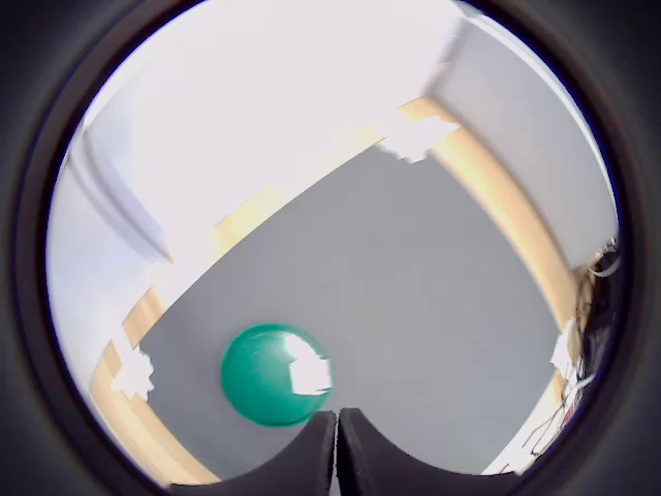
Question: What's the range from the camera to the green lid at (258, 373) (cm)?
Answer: It's roughly 20.1 cm from the lens.

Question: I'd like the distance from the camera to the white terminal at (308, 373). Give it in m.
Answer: Depth: 0.205 m.

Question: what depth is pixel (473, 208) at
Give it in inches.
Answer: The depth is 10.6 in.

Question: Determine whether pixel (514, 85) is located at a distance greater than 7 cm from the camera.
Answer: yes

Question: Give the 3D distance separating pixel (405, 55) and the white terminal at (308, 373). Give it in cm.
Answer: That's roughly 29.6 cm.

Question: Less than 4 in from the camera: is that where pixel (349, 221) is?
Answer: no

